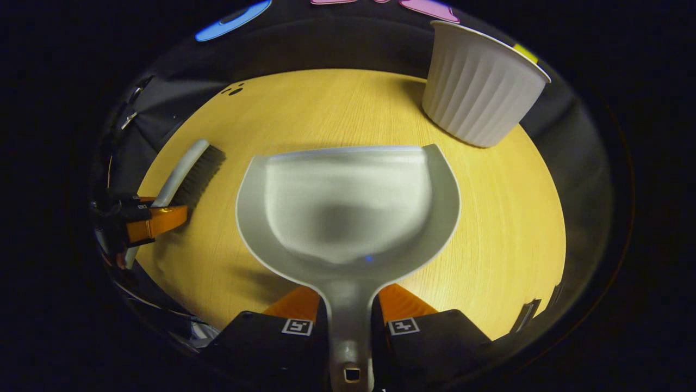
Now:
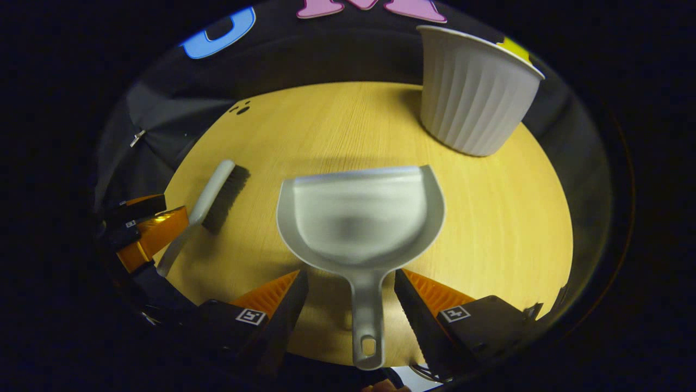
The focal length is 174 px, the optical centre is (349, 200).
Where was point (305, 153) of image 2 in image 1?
[296, 133]
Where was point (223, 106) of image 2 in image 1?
[216, 89]
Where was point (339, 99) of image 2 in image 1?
[336, 84]
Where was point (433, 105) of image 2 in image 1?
[438, 94]
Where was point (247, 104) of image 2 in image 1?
[240, 86]
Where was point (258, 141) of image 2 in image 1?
[246, 121]
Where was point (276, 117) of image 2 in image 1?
[268, 99]
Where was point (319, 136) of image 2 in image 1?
[313, 117]
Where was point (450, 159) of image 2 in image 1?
[452, 146]
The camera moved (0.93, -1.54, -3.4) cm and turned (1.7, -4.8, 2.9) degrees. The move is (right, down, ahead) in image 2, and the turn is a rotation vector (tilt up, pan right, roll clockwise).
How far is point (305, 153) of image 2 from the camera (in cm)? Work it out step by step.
Same point in image 1: (296, 133)
Lens distortion: too large to triangulate
Depth by eye ≈ 30.3 cm
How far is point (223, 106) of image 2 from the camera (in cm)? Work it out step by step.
Same point in image 1: (216, 89)
Lens distortion: too large to triangulate
Depth by eye ≈ 53.9 cm
